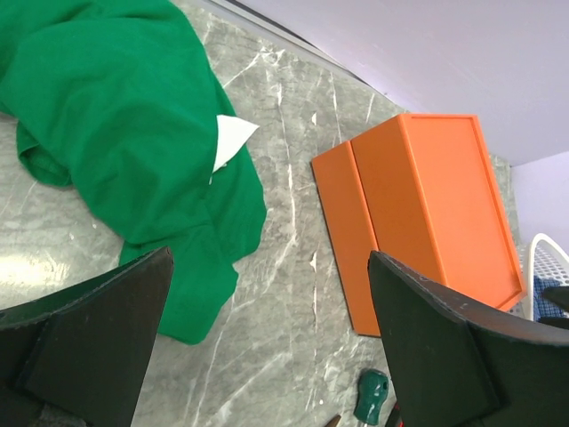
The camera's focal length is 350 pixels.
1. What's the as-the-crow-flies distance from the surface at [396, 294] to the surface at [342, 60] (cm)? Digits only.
52.1
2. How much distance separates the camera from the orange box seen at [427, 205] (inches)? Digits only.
13.3
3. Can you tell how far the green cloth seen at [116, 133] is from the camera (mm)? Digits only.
283
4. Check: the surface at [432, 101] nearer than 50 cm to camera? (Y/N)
N
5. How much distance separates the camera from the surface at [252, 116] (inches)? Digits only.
16.6
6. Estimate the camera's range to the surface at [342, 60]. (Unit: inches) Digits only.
21.7
